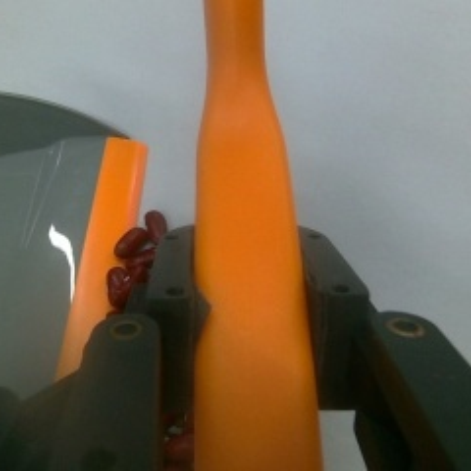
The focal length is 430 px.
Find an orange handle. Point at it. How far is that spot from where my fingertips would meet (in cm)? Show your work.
Where the fingertips would meet: at (234, 267), depth ≈ 11.2 cm
Orange handle: at (256, 407), depth ≈ 7.3 cm
Ahead = object depth - fingertip depth = 7.3 - 11.2 = -3.9 cm
Right of the fingertips ≈ 0.1 cm
Down from the fingertips ≈ 2.1 cm
Distance = √(ahead² + right² + down²) = √((-3.9)² + 0.1² + 2.1²) = 4.4 cm
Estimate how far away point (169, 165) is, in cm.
17.5
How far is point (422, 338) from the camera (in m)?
0.068
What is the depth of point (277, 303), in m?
0.084
